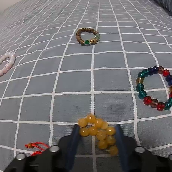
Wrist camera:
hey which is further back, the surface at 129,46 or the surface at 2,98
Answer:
surface at 129,46
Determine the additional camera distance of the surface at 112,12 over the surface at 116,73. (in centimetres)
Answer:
17.1
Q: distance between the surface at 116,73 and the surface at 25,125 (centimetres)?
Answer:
13.5
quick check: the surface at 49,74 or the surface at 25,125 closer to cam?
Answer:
surface at 25,125
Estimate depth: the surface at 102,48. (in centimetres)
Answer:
18.4
